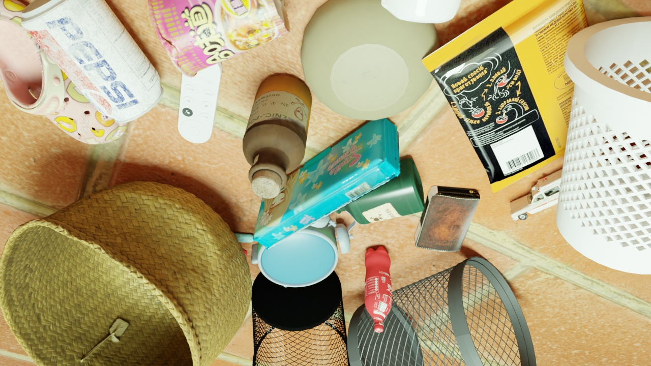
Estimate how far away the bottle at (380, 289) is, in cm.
72.1
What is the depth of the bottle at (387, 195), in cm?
63.2
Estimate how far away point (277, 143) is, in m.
0.475
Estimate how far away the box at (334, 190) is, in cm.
60.3
